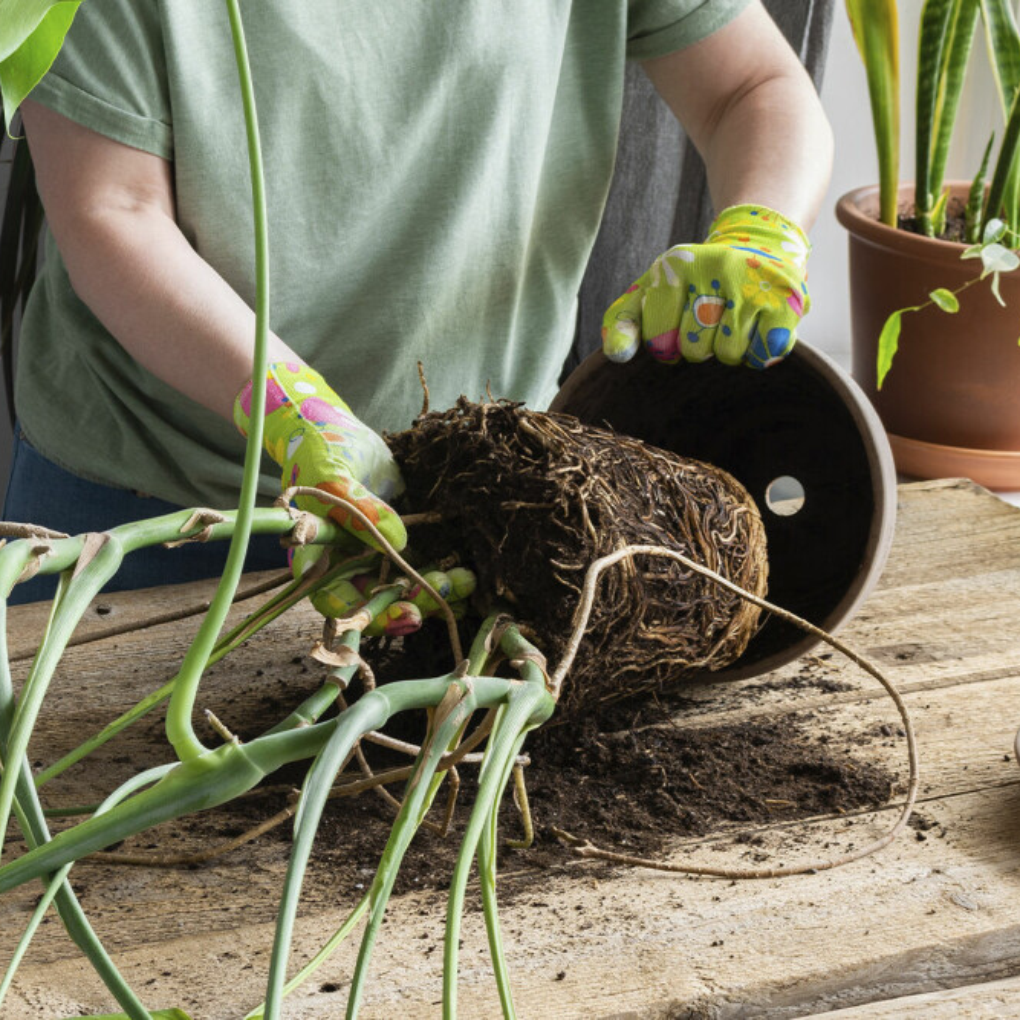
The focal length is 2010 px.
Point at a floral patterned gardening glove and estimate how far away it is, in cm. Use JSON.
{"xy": [719, 295], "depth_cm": 91.6}
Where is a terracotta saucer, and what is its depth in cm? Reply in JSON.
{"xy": [1007, 459], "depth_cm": 128.7}
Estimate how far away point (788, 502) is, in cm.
94.3
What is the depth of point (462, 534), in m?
0.816
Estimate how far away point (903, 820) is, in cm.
77.5
